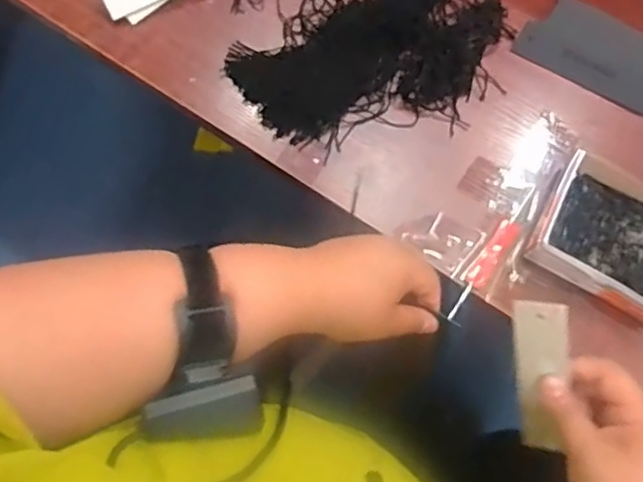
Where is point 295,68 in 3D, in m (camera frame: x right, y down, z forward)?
(-0.024, -0.155, 0.550)

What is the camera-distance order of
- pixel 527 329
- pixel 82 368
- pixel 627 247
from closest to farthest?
pixel 82 368
pixel 527 329
pixel 627 247

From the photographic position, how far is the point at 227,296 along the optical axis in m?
0.381

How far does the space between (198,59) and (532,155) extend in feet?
0.997

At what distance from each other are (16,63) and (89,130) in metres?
0.214

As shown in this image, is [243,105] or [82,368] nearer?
[82,368]

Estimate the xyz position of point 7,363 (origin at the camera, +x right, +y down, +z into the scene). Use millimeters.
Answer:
(-183, 71, 358)

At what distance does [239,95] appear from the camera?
535 mm

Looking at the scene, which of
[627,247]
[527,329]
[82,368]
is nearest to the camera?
[82,368]

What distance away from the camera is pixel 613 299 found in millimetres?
485

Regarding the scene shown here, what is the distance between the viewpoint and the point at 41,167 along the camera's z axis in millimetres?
1261

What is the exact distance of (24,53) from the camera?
126.5 cm

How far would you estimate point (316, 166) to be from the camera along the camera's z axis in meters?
0.523

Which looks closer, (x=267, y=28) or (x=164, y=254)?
(x=164, y=254)

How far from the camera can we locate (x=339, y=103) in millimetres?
544

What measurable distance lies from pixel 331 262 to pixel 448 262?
127 millimetres

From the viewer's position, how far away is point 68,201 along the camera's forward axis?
1260 mm

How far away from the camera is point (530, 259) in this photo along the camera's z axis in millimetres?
502

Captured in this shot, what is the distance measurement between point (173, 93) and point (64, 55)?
878mm

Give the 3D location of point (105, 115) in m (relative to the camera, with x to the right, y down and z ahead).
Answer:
(-0.451, -0.263, 1.273)

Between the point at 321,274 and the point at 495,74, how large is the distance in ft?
0.943

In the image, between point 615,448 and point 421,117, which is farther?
point 421,117

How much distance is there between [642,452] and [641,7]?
429mm
